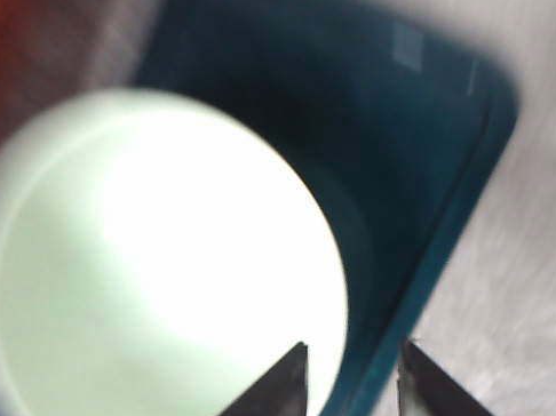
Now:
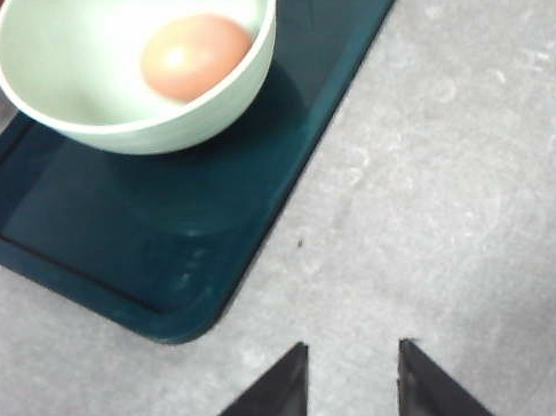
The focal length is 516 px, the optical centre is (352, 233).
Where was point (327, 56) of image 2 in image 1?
[404, 257]
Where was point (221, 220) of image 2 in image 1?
out of view
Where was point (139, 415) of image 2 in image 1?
out of view
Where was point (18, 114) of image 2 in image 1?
hidden
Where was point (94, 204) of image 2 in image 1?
out of view
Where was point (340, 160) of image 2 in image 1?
hidden
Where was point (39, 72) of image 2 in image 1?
[49, 377]
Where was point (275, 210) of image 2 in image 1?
out of view
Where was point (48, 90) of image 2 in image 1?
[65, 397]
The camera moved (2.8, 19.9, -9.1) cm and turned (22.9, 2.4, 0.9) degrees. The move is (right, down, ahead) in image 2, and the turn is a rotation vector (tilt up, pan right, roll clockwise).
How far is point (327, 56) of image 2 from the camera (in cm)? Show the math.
In image 1: (404, 257)
Lens distortion: small
Corrected for the turn = (404, 257) rotated by (-22.9, -2.4, -0.9) degrees = (388, 479)
Parallax in y = 479 − 56 = 423 px
Pixels from centre = 479 − 233 = 246 px
Depth = (focal length × move down − pixels from centre × move ahead) / parallax = (516 × 19.9 − 246 × (-9.1)) / 423 = (10268.4 − (-2238.6)) / 423 = 12507 / 423 = 29.6 cm
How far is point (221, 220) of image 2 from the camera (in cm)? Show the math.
In image 1: out of view, so can't triangulate
Depth ≈ 26.3 cm
